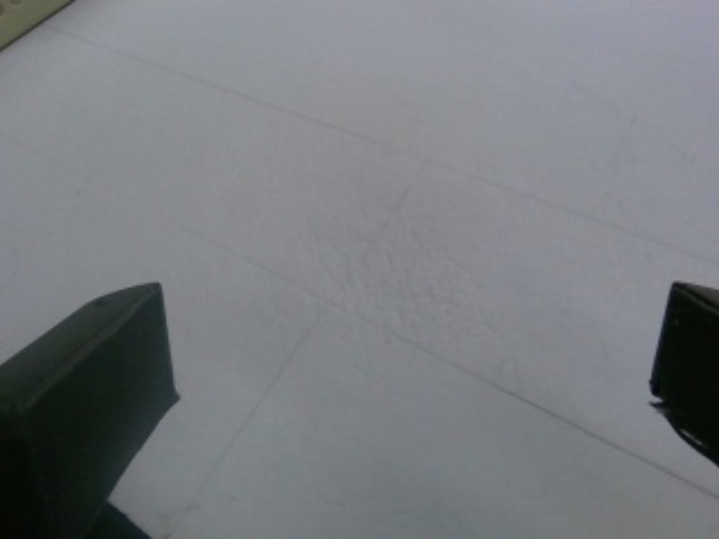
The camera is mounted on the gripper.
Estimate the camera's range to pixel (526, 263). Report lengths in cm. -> It's about 21 centimeters away.
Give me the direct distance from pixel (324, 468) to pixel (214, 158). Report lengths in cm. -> Approximately 17 centimeters.
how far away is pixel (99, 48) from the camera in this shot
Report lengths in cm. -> Depth: 34 centimeters.
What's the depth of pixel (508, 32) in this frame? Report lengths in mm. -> The camera is 298 millimeters from pixel (508, 32).
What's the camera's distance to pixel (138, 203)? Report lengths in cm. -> The camera is 26 centimeters from pixel (138, 203).
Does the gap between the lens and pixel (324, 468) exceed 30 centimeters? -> no
